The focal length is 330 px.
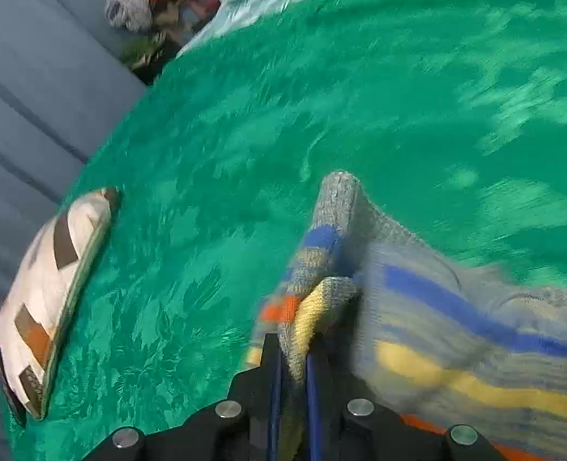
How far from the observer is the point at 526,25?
222 mm

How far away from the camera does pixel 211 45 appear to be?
83.6 centimetres

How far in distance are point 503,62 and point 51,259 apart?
2.007 feet

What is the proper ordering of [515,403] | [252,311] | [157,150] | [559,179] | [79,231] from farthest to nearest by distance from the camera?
[157,150]
[79,231]
[252,311]
[559,179]
[515,403]

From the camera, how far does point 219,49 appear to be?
2.454 ft

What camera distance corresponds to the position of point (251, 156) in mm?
332

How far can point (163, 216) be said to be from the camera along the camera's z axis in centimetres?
37.5

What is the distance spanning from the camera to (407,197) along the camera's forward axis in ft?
0.661

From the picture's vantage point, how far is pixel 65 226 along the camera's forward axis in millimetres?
452

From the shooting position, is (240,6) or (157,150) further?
(240,6)

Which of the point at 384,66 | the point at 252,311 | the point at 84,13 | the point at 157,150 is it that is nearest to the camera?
the point at 252,311

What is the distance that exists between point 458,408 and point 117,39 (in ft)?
7.049

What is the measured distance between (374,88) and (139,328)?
1.039 feet

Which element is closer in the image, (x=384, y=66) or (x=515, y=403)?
(x=515, y=403)

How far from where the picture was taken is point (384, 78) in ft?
0.938

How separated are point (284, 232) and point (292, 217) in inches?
0.53

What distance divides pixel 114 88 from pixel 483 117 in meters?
1.768

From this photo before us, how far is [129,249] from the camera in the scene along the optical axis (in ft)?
1.278

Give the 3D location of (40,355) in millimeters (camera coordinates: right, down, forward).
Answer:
(-349, 169, 359)

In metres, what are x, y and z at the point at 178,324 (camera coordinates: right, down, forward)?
(-0.087, 0.077, 0.258)

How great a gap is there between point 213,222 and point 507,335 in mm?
260

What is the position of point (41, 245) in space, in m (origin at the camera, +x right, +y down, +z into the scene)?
(-0.415, 0.017, 0.462)

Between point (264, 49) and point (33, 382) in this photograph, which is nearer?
point (33, 382)
